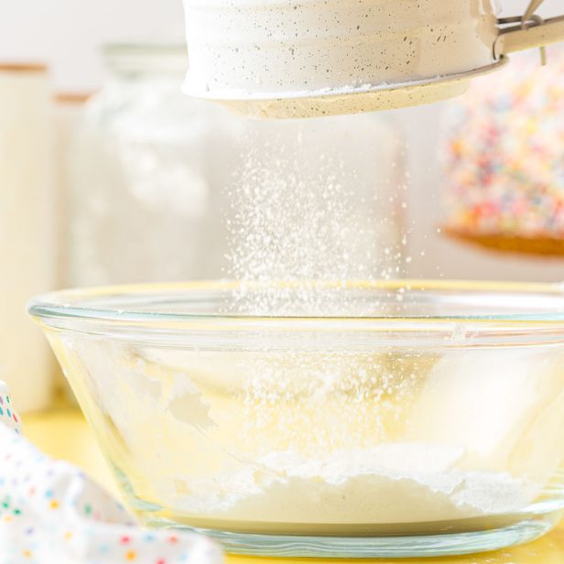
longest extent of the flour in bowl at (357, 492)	113 mm
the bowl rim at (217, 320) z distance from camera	719 mm
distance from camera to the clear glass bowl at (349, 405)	725 mm
